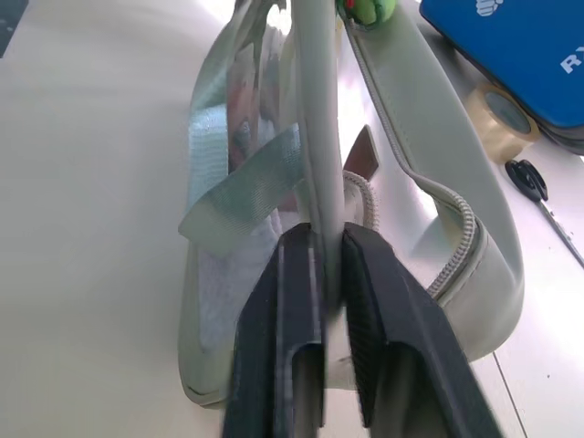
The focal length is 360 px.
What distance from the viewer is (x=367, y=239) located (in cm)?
8.0

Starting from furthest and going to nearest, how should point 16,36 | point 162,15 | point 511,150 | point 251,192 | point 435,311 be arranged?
point 511,150
point 162,15
point 16,36
point 251,192
point 435,311

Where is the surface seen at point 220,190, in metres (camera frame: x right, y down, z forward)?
(-0.022, -0.008, 0.116)

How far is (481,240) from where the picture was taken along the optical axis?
0.090 metres

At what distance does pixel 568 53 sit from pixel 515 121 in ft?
0.282

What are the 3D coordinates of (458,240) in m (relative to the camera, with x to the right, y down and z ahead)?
(0.048, 0.007, 0.102)

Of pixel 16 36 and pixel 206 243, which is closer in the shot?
pixel 206 243

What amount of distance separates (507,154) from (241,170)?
1.555 feet

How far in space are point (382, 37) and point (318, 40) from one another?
0.094 meters

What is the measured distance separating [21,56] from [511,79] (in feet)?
1.687

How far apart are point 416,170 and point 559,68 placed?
16.56 inches

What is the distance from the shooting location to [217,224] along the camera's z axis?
0.128m

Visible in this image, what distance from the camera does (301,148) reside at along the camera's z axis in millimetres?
88

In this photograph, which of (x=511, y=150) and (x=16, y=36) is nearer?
(x=16, y=36)

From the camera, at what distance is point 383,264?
0.071 m

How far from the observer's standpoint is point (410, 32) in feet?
0.524

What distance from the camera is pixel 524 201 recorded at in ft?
1.510

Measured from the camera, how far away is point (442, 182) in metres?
0.121

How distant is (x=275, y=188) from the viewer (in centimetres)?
10.7

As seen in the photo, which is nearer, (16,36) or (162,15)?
(16,36)

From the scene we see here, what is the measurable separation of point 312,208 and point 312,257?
16 mm

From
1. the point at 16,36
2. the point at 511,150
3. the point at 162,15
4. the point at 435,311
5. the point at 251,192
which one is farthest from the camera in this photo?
the point at 511,150

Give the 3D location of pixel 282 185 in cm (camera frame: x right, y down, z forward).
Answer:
(-0.2, -0.9, 10.5)
